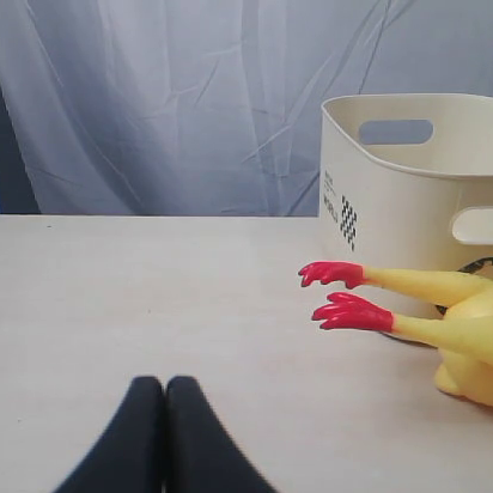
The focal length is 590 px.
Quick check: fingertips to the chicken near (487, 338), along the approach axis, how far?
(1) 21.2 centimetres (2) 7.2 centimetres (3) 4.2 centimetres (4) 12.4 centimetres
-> (1)
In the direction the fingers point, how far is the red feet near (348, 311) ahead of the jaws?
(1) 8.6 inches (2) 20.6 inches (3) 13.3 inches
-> (1)
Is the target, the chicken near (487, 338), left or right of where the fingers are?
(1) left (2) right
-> (2)
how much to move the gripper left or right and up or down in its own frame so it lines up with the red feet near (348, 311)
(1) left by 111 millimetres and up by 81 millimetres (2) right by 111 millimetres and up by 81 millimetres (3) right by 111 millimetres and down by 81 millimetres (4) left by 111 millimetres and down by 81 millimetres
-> (3)
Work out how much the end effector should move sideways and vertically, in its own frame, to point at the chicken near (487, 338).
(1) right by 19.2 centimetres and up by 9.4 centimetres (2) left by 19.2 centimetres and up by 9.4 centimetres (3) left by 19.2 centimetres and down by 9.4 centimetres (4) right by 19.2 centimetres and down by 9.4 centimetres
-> (4)
